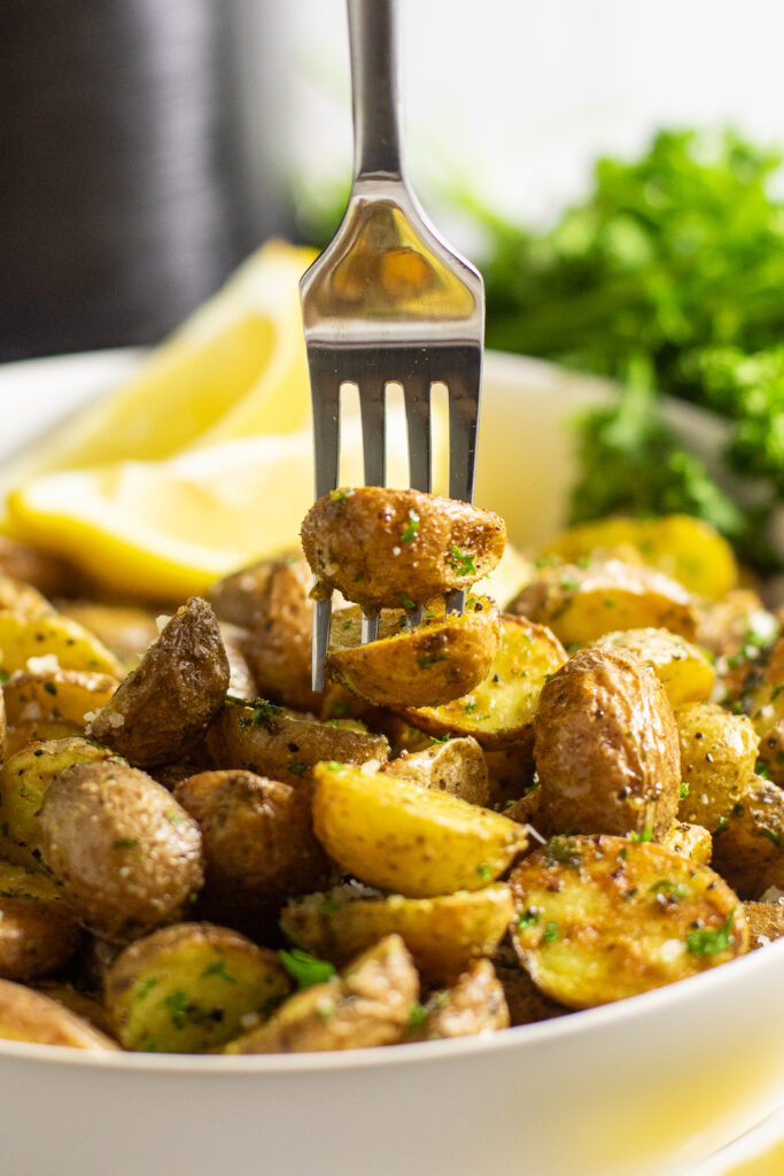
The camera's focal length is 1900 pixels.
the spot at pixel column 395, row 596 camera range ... 10.4 in
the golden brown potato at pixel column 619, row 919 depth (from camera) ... 9.7 in
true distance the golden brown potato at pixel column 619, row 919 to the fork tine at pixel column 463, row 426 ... 3.0 in
